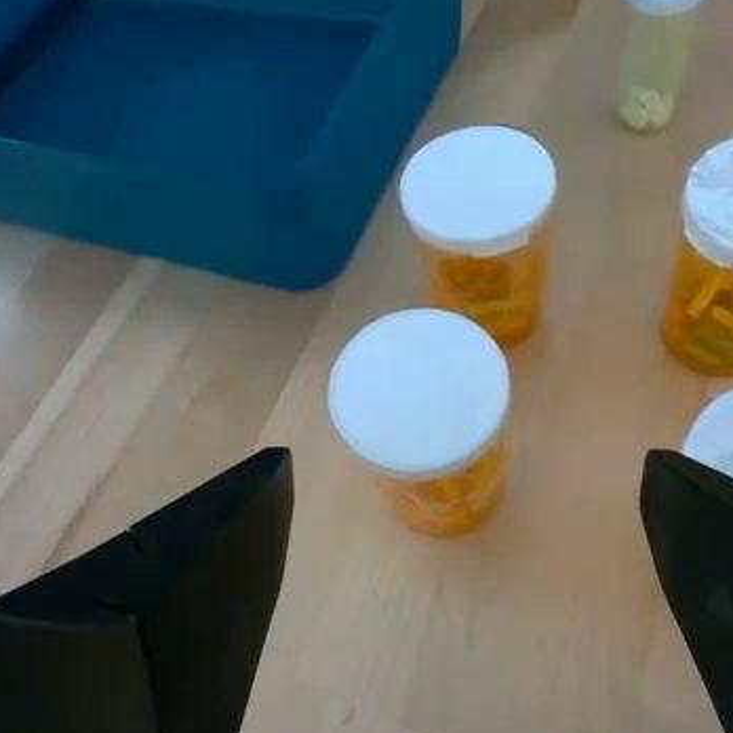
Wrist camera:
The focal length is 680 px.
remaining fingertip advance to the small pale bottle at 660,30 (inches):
7.0
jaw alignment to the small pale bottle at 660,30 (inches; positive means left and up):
[-3.3, +3.5]
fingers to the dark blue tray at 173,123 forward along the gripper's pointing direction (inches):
10.5
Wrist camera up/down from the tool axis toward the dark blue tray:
up
